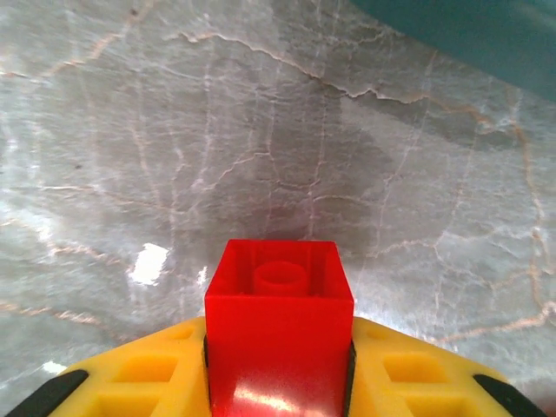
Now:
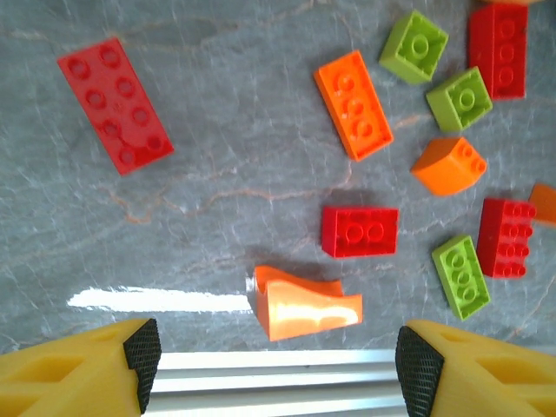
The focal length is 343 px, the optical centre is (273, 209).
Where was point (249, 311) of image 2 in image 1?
out of view
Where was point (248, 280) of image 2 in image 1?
out of view
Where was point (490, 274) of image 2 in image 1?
out of view
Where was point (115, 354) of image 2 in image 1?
on the gripper
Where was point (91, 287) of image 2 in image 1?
out of view
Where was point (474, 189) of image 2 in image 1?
out of view
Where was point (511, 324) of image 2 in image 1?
out of view
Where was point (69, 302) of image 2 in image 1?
out of view
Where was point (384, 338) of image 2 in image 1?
out of view
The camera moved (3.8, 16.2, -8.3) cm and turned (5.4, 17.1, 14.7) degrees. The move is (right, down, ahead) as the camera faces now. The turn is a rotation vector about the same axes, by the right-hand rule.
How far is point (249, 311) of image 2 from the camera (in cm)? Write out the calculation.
In image 1: out of view, so can't triangulate
Depth ≈ 23.4 cm
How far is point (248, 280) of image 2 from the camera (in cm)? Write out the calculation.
In image 1: out of view, so can't triangulate
Depth ≈ 23.0 cm
